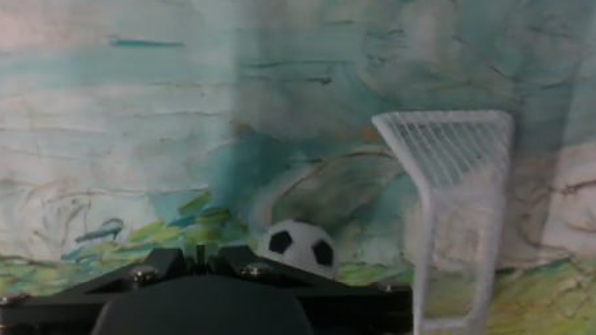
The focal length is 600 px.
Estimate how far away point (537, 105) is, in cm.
24.5
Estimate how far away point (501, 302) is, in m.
0.28
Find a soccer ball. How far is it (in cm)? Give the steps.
Position in the image: (297, 244)
Edges: (264, 233), (334, 256)
Span in pixels = sqrt((334 - 264)^2 + (256 - 233)^2) = 74 px
Physical span ≈ 3.0 cm
Distance from the camera = focal length * physical span / span in pixels = 600 * 3.0 / 74 = 24.3 cm
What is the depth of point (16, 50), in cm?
22.9
